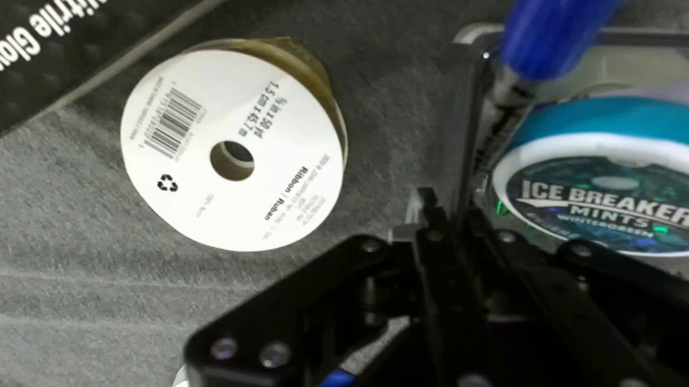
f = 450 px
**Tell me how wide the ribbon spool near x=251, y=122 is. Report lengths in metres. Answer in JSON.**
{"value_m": 0.105}

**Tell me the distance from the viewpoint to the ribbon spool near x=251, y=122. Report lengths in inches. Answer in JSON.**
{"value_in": 7.7}

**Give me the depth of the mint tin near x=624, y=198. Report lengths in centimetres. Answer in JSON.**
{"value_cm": 14.7}

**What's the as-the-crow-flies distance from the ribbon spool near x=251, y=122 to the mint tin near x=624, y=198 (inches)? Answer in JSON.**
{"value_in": 5.8}

